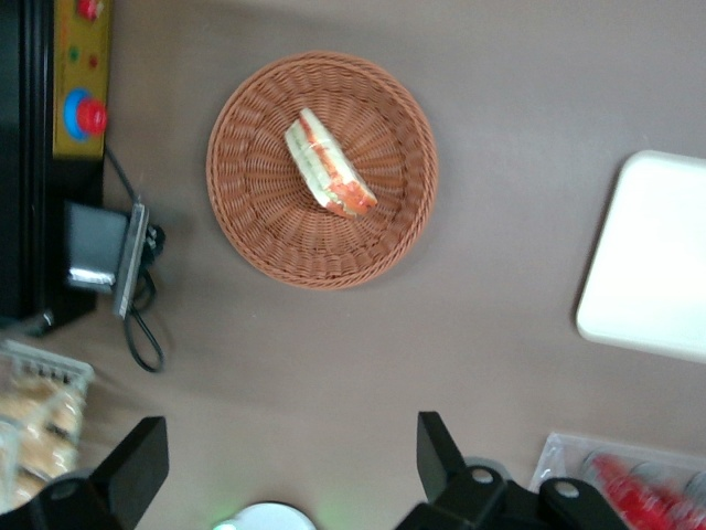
The point at (352, 43) — depth?
Answer:
Around 55.7 centimeters
At what distance from the camera does the point at (215, 228) appear?
Answer:
Around 62.0 centimeters
How long would a straight line from the point at (115, 141) to the point at (352, 43) be?
Answer:
Around 35.5 centimeters
